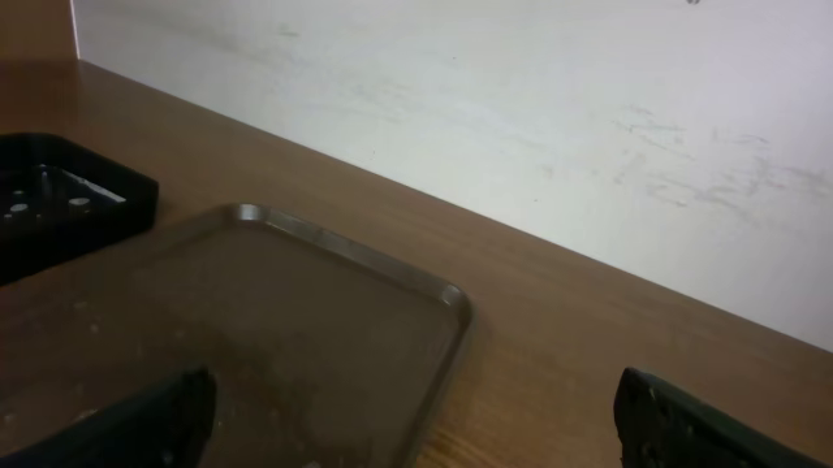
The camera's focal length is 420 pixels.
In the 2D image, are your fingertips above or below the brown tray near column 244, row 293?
below
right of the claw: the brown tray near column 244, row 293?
no
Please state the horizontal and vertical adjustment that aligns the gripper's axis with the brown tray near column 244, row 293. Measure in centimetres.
15.3 cm to the left, 13.5 cm down
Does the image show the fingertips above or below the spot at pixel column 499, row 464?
above
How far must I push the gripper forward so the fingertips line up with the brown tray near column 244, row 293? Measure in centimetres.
24.8 cm
